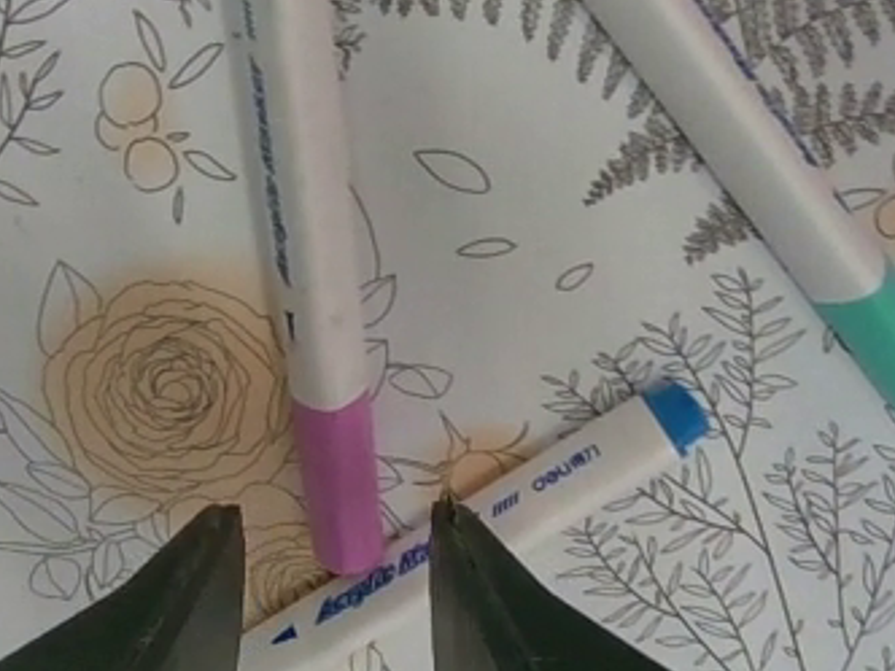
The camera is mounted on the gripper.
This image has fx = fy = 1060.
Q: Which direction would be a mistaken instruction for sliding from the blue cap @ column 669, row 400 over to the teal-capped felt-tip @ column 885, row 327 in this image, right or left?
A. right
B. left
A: B. left
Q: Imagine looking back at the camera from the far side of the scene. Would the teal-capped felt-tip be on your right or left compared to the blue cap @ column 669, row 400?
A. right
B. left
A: B. left
